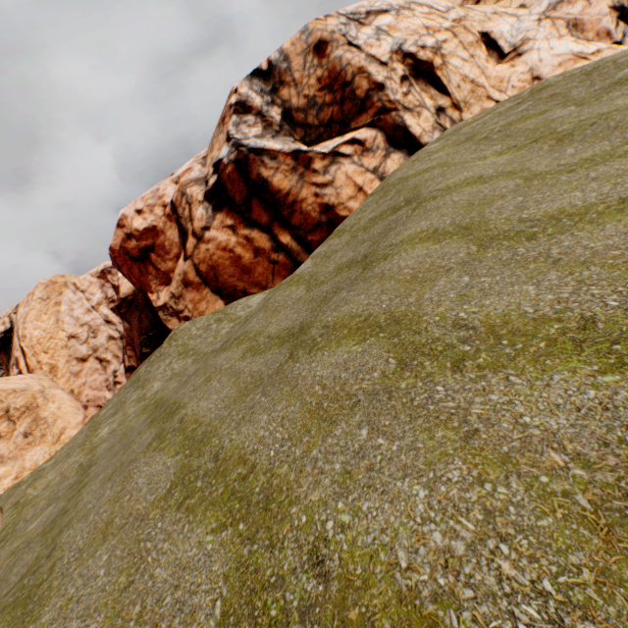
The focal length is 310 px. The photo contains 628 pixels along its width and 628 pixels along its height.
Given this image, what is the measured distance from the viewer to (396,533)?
7.79 ft

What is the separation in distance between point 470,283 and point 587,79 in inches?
518

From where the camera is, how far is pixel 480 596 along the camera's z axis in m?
1.86

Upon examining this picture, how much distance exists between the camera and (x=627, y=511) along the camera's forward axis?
1869mm

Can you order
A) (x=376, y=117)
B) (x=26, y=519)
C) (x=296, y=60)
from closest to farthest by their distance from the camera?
(x=26, y=519) < (x=376, y=117) < (x=296, y=60)

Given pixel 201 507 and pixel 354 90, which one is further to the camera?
pixel 354 90

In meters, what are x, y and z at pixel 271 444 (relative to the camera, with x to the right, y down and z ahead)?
(-0.59, 1.81, 4.38)

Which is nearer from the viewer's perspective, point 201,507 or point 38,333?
point 201,507

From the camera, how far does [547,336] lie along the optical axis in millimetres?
3303

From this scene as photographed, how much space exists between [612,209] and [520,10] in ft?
110

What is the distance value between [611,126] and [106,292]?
6054 centimetres

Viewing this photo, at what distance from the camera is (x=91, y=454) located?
1400 cm

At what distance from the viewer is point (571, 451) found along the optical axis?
228cm

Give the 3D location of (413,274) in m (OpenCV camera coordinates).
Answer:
(1.95, -0.78, 6.14)

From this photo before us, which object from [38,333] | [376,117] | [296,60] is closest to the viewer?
[376,117]

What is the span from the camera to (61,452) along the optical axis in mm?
17719

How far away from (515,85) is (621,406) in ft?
91.0

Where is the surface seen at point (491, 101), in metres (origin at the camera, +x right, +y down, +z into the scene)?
(11.66, -13.99, 20.67)

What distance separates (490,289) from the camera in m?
4.52

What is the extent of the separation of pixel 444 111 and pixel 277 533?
77.8 ft

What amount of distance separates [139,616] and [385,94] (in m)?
22.5

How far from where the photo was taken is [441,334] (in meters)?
4.25

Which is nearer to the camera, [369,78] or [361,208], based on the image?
[361,208]
